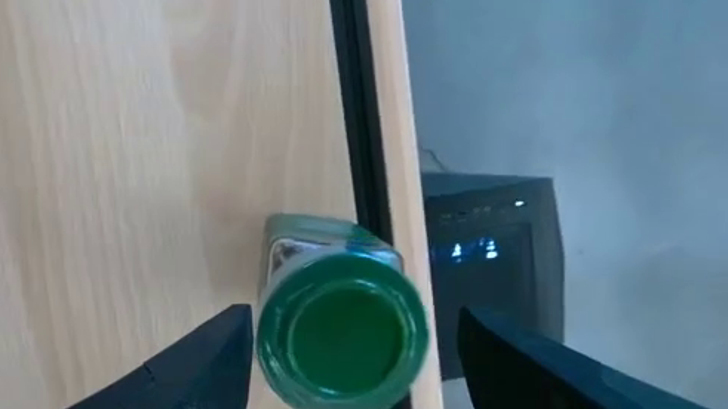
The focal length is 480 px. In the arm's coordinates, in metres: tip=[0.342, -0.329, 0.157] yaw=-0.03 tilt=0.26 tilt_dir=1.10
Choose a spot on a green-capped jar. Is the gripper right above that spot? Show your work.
Green-capped jar: pixel (340, 334)
Spot straight below the gripper: (352, 313)
Offset right in the image: about -0.003 m
Offset up in the image: about -0.005 m
Image right, in the arm's axes = (cos(yaw), sin(yaw)) = (cos(-0.03), sin(-0.03)) = (1.000, -0.030)
Image up, in the arm's axes = (-sin(yaw), cos(yaw)) = (0.030, 1.000)
Move = offset right * image right + offset up * image up = -0.003 * (1.000, -0.030) + (-0.005) * (0.030, 1.000) = (-0.003, -0.005) m
Goal = tip + move = (0.342, -0.329) + (-0.003, -0.005) = (0.339, -0.334) m
Length of the move = sqrt((-0.003)^2 + (-0.005)^2) = 0.006 m
Lined up (within 0.02 m)? 0.006 < 0.02, so yes
